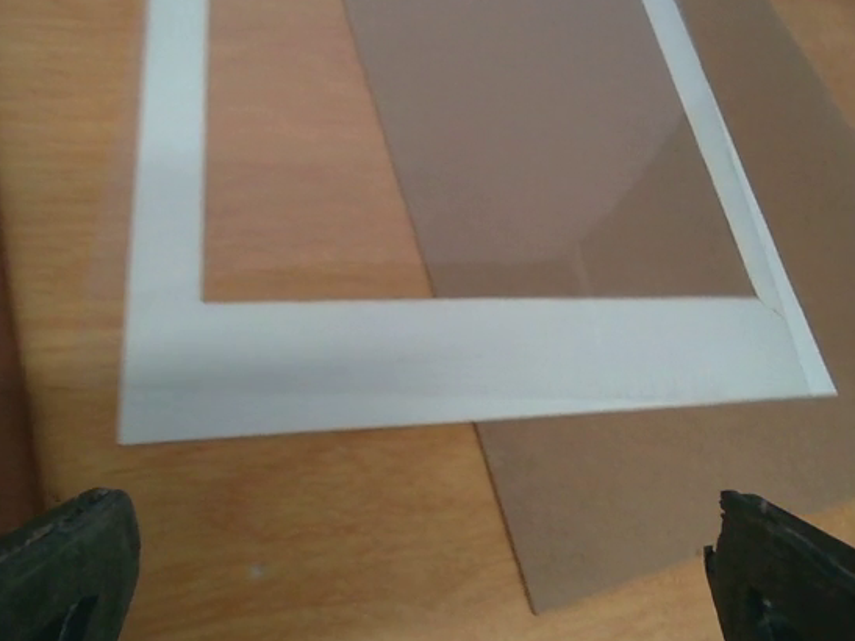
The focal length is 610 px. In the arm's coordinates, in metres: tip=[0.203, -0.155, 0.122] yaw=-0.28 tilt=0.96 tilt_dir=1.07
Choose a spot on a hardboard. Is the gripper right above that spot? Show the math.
Hardboard: at (608, 497)
Where the gripper would land: (317, 572)
Gap right in the picture ≈ 0.107 m
Gap up in the picture ≈ 0.029 m
Picture right, in the arm's axes = (cos(yaw), sin(yaw)) = (cos(-0.28), sin(-0.28)) = (0.961, -0.276)
Picture up, in the arm's axes = (-sin(yaw), cos(yaw)) = (0.276, 0.961)
Move = gap right · picture right + gap up · picture up = 0.107 · (0.961, -0.276) + 0.029 · (0.276, 0.961) = (0.111, -0.002) m
Target = tip + move = (0.203, -0.155) + (0.111, -0.002) = (0.314, -0.157) m
Distance to move = √(0.111² + (-0.002)²) = 0.111 m
Lined up (within 0.02 m)? 0.111 ≥ 0.02, so no
